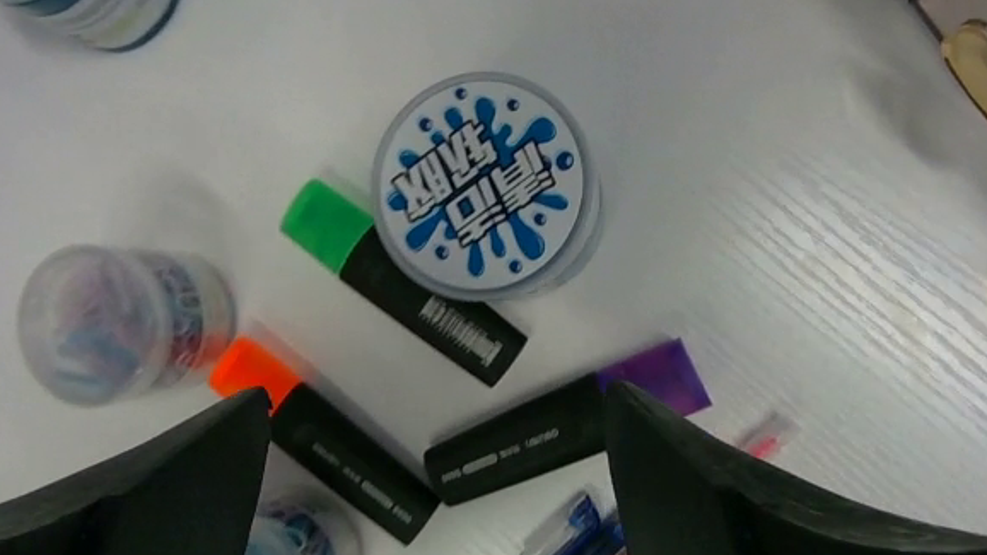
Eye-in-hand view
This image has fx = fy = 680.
the blue pen located at (583, 519) horizontal side vs hand ... right
forward reach from fingertips to the blue pen located at (583, 519) ... 2.0 centimetres
